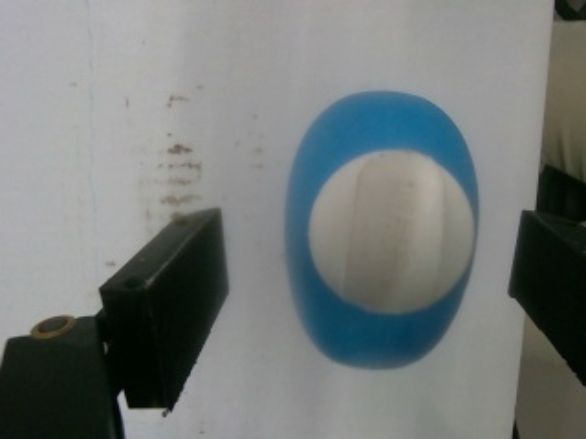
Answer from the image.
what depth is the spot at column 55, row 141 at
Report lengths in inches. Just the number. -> 11.2
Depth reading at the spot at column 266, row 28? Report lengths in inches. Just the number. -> 10.1
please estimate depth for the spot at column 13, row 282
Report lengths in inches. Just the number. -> 11.9
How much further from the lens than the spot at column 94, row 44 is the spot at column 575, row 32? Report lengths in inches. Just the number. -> 3.3
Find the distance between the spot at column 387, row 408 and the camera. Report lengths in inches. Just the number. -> 10.7
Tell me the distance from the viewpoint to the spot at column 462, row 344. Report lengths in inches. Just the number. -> 10.2
